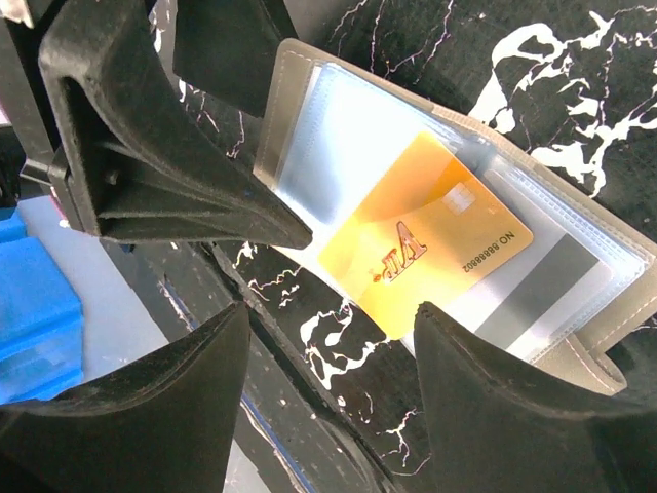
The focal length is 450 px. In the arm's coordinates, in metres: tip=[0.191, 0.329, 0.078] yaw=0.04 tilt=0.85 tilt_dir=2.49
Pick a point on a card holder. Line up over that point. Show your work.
Card holder: pixel (590, 276)
Going straight down, the gripper lands at: (407, 265)
Offset right in the image ≈ 0.066 m
Offset up in the image ≈ 0.014 m, after correcting for the viewing angle (in raw pixels, the point is below the landing spot)
Image right, in the arm's axes = (cos(yaw), sin(yaw)) = (cos(0.04), sin(0.04)) = (0.999, 0.040)
Image up, in the arm's axes = (-sin(yaw), cos(yaw)) = (-0.040, 0.999)
Move = offset right × image right + offset up × image up = 0.066 × (0.999, 0.040) + 0.014 × (-0.040, 0.999) = (0.065, 0.017) m
Goal = tip + move = (0.191, 0.329) + (0.065, 0.017) = (0.256, 0.346) m
Distance to move = √(0.065² + 0.017²) = 0.067 m
Lined up before the move (within 0.02 m)? 0.067 ≥ 0.02, so no
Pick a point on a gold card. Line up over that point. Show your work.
Gold card: pixel (430, 233)
Going straight down, the gripper lands at: (407, 265)
Offset right in the image ≈ 0.010 m
Offset up in the image ≈ 0.016 m
Image right, in the arm's axes = (cos(yaw), sin(yaw)) = (cos(0.04), sin(0.04)) = (0.999, 0.040)
Image up, in the arm's axes = (-sin(yaw), cos(yaw)) = (-0.040, 0.999)
Move = offset right × image right + offset up × image up = 0.010 × (0.999, 0.040) + 0.016 × (-0.040, 0.999) = (0.009, 0.016) m
Goal = tip + move = (0.191, 0.329) + (0.009, 0.016) = (0.200, 0.345) m
Distance to move = √(0.009² + 0.016²) = 0.018 m
Lined up before the move (within 0.02 m)? 0.018 < 0.02, so yes
